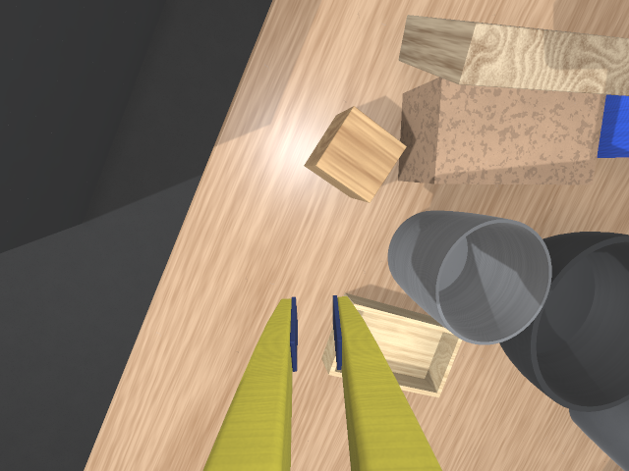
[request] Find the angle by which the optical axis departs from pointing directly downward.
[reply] ~16 degrees
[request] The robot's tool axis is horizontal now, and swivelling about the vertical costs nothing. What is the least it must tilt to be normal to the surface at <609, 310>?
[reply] ~20 degrees
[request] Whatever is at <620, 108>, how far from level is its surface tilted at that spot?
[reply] ~90 degrees
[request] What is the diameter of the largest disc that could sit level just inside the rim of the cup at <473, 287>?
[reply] ~3 in
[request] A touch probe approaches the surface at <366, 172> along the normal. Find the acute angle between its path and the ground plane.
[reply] ~90 degrees
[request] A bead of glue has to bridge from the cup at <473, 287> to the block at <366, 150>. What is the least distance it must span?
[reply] ~2 in
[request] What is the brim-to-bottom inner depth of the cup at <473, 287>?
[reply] ~3 in
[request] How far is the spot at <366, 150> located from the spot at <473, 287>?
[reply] ~6 in
